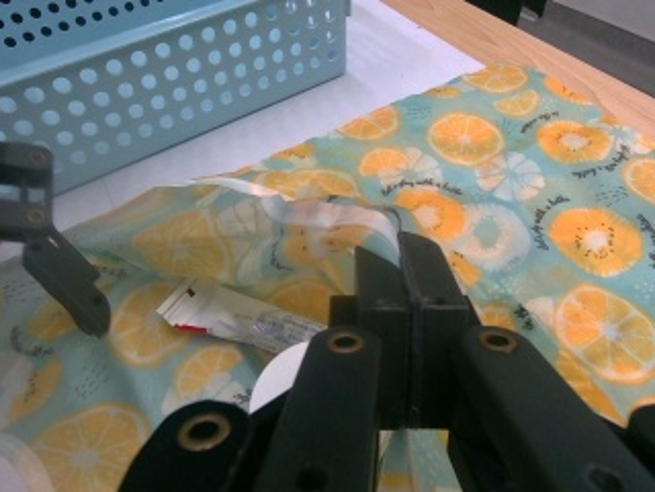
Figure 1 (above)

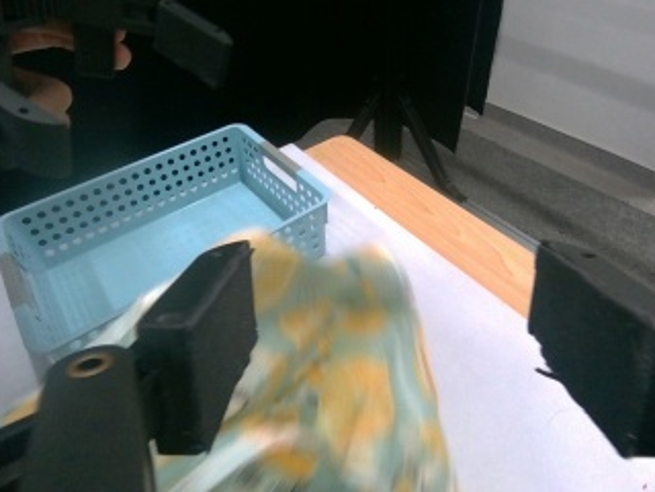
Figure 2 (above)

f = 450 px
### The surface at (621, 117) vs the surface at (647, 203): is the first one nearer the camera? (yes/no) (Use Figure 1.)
No.

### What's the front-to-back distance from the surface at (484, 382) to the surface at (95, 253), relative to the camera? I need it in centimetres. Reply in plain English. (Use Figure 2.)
The depth gap between the surface at (484, 382) and the farther surface at (95, 253) is 16.4 cm.

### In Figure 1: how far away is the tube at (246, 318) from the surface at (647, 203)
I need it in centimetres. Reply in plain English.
From the surface at (647, 203) to the tube at (246, 318) it is 23.1 cm.

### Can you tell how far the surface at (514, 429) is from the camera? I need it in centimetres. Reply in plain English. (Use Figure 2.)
The surface at (514, 429) appears at a camera distance of 35.2 cm.

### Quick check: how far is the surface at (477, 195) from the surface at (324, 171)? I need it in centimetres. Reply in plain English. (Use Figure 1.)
Between the surface at (477, 195) and the surface at (324, 171), the distance is 9.9 cm.

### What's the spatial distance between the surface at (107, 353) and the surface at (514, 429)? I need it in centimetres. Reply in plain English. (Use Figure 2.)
The surface at (107, 353) and the surface at (514, 429) are 36.6 cm apart.

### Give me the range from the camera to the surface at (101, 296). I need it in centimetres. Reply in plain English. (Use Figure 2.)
The distance between the lens and the surface at (101, 296) is 49.8 cm.

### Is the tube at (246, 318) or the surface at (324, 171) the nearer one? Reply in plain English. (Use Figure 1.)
Of the tube at (246, 318) and the surface at (324, 171), the one in front from the camera's view is the tube at (246, 318).

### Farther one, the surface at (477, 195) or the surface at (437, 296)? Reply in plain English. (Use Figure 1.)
Comparing the surface at (477, 195) with the surface at (437, 296), the object at greater depth is the surface at (477, 195).

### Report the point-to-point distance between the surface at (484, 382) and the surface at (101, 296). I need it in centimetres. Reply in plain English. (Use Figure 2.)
The segment joining the surface at (484, 382) and the surface at (101, 296) has a length of 40.6 cm.

